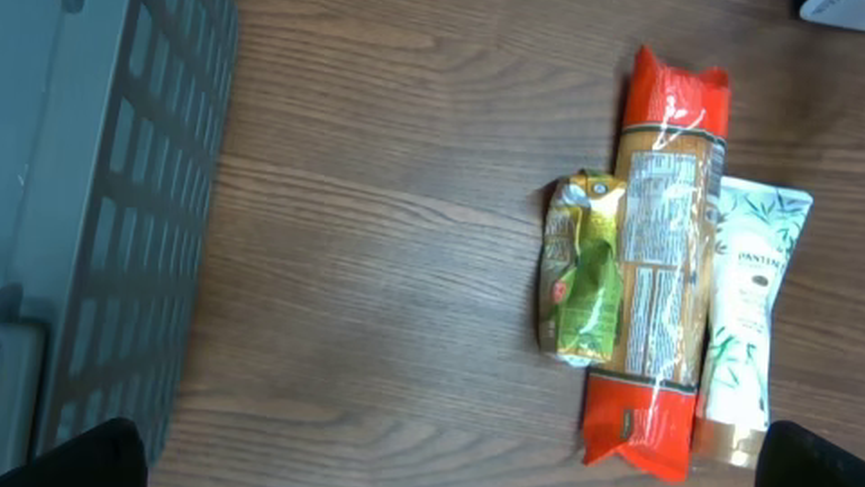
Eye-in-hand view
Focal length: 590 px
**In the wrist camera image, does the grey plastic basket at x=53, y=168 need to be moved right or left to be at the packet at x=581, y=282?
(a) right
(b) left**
(a)

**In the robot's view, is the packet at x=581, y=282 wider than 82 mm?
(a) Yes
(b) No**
(b)

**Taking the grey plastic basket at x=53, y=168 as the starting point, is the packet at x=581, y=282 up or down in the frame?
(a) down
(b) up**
(a)

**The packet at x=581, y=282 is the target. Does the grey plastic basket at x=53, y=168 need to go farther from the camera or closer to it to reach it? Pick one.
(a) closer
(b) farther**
(b)

